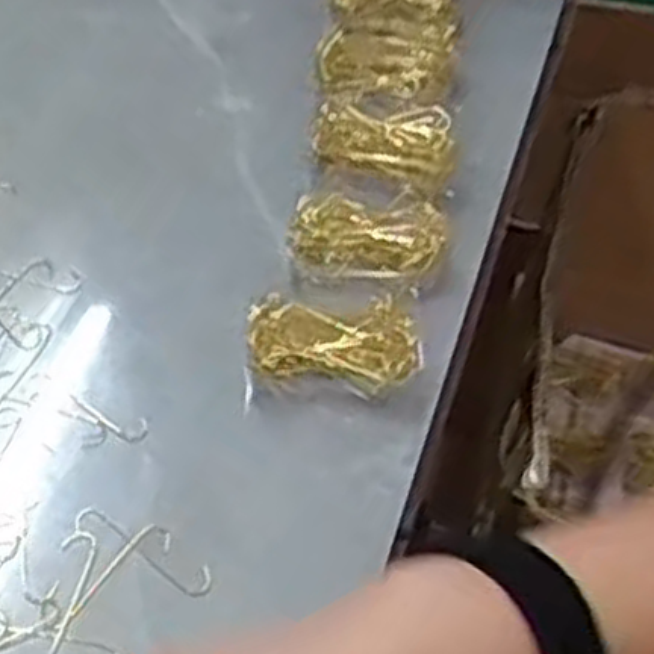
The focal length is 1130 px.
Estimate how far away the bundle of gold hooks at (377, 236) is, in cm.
53.5
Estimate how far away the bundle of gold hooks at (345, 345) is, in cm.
50.0
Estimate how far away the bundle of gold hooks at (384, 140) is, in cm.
57.0
